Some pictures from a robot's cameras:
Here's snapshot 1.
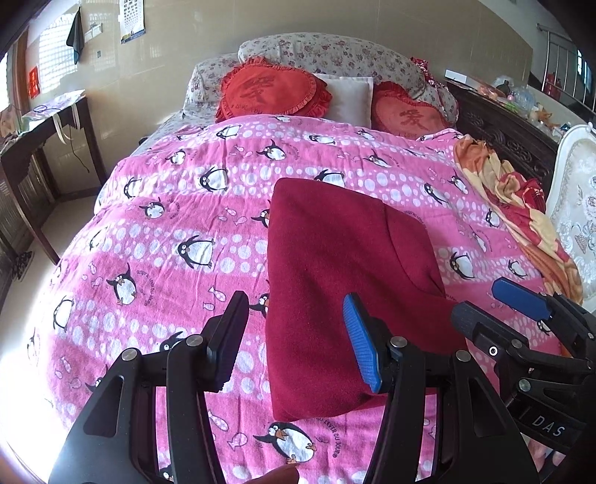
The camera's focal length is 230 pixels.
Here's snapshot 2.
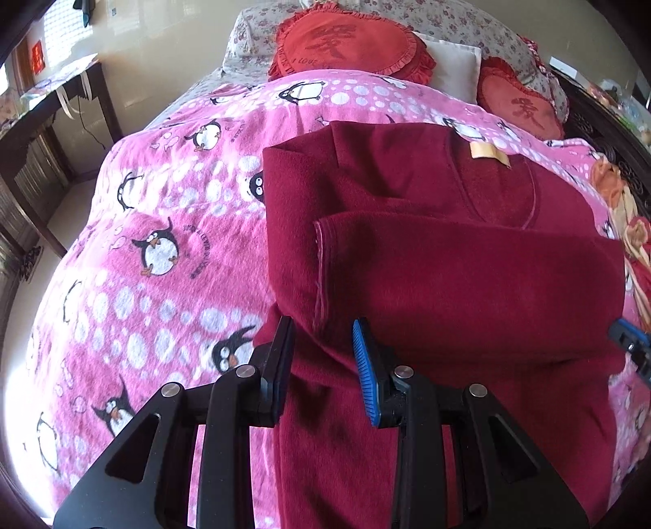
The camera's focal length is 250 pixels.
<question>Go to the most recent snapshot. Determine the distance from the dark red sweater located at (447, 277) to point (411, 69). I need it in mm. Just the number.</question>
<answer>564</answer>
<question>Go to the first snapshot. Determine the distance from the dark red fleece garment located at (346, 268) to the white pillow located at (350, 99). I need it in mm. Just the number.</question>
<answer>804</answer>
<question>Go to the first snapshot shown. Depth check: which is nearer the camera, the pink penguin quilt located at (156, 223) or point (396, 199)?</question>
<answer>pink penguin quilt located at (156, 223)</answer>
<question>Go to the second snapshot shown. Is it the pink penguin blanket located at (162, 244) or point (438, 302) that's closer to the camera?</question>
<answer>point (438, 302)</answer>
